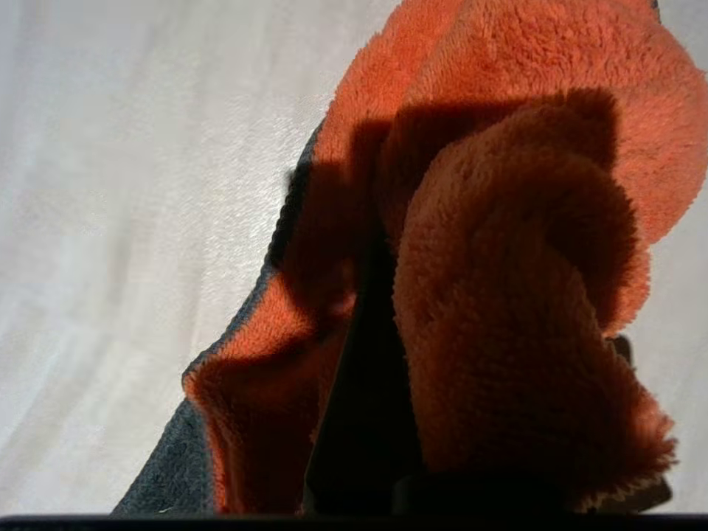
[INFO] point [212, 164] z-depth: 16.7 cm
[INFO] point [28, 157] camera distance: 17.2 cm
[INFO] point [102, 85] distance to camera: 16.9 cm
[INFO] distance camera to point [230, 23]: 16.5 cm
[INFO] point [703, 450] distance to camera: 16.2 cm
